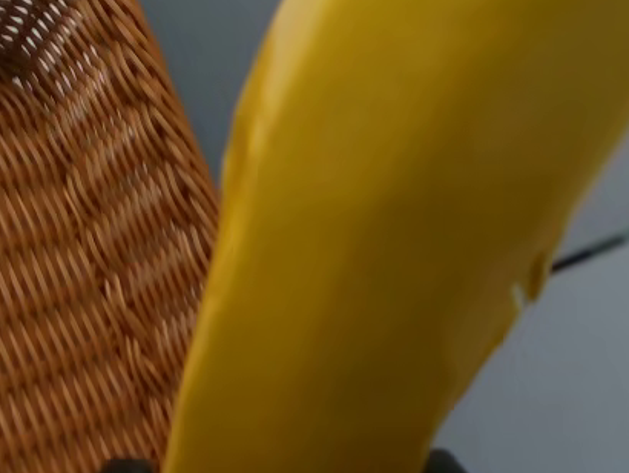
Prompt: The spot at [207, 28] is how far from the camera?
1) 55 cm
2) 33 cm
3) 92 cm
4) 20 cm
Response: 1) 55 cm

Prompt: For this image, determine the depth of the spot at [115, 260].
1) 63 cm
2) 108 cm
3) 36 cm
4) 187 cm
Response: 3) 36 cm

Prompt: I need to know if the spot at [105, 148] is closer than 60 cm to the camera.
1) No
2) Yes
Response: 2) Yes

Prompt: How far are the spot at [115, 260] and the spot at [105, 148] from each other? No need to be exact.
Response: 4 cm

